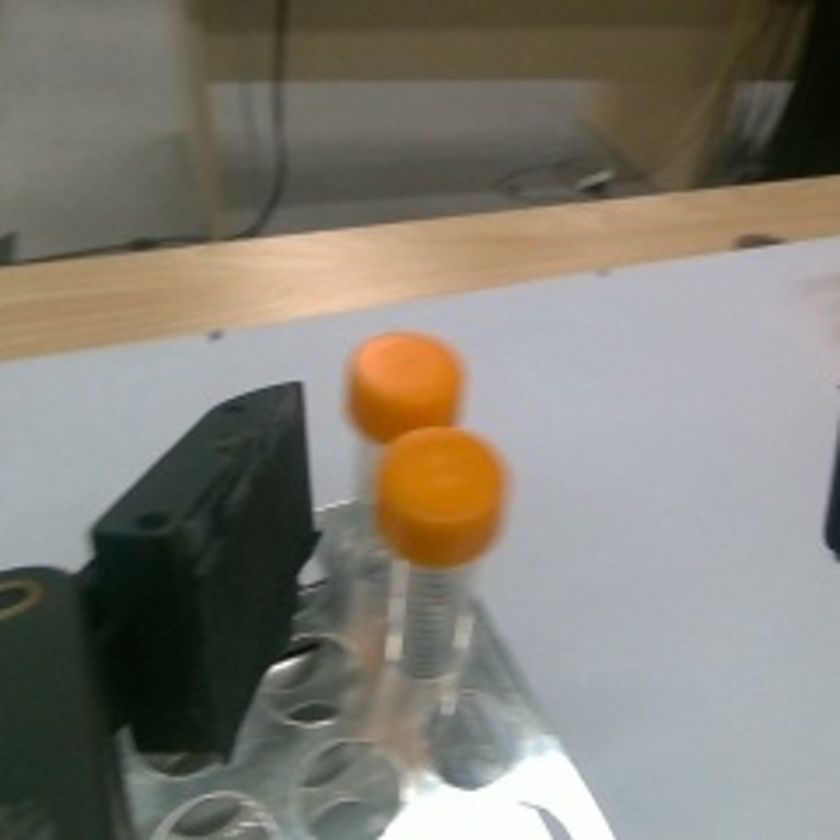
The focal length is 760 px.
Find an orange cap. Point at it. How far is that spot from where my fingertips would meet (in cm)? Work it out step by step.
Where the fingertips would meet: pixel (560, 433), depth ≈ 11.2 cm
Orange cap: pixel (439, 502), depth ≈ 11.4 cm
Forward = object depth - fingertip depth = 11.4 - 11.2 = 0.2 cm
Right of the fingertips ≈ -1.8 cm
Down from the fingertips ≈ 1.0 cm
Distance = √(forward² + right² + down²) = √(0.2² + (-1.8)² + 1.0²) = 2.1 cm
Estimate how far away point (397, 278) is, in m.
0.410
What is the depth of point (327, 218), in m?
1.660
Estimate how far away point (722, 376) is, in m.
0.356
